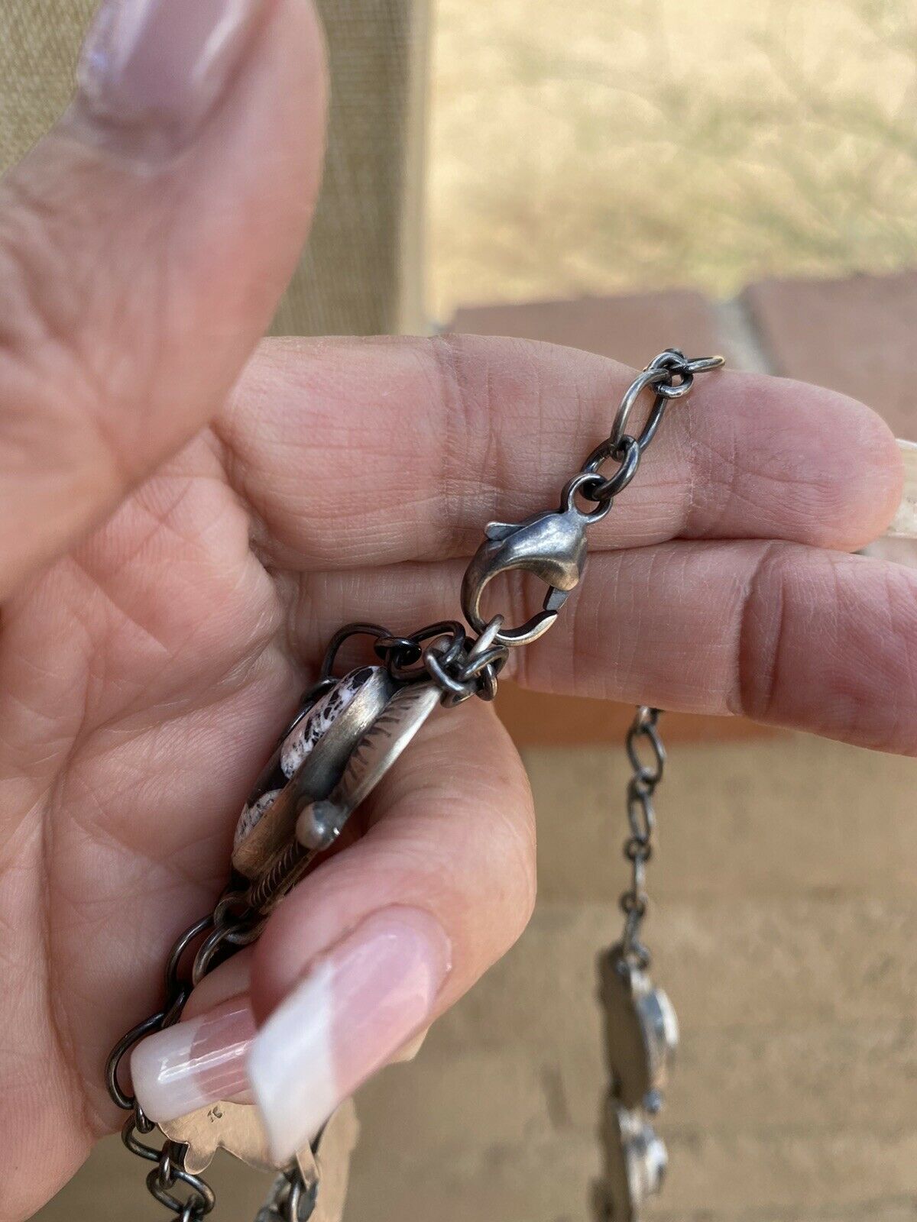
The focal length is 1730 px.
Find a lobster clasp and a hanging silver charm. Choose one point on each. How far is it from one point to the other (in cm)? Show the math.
Lobster clasp: at (535, 556), depth ≈ 16.5 cm
Hanging silver charm: at (636, 1032), depth ≈ 19.1 cm
Gap in the image plane ≈ 5.3 cm
Depth gap = 19.1 − 16.5 = 2.6 cm
Total distance = √(gap in the image plane² + depth gap²) = √(5.3² + 2.6²) = 5.9 cm
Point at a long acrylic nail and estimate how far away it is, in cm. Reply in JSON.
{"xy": [346, 1020], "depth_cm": 14.0}
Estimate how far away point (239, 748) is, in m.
0.177
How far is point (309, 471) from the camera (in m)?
0.173
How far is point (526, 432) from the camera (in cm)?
17.7
